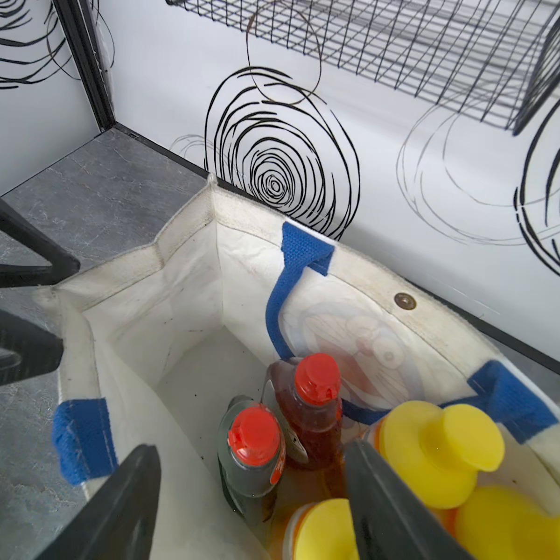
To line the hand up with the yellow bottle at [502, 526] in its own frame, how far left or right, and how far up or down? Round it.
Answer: Shift 12 cm to the right and 8 cm down.
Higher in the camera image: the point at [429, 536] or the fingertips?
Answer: The fingertips are higher in the camera image.
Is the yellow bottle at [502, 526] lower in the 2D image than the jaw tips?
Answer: Yes.
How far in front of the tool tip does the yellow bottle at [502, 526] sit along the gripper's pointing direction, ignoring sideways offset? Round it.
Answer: Looks like 3 cm.
